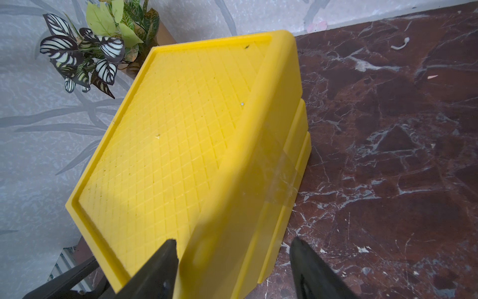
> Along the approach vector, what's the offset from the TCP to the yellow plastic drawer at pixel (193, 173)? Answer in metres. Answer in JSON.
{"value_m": 0.038}
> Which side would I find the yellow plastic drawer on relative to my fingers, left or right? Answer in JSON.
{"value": "left"}
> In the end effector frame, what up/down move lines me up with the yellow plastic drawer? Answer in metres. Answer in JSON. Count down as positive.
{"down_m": -0.020}
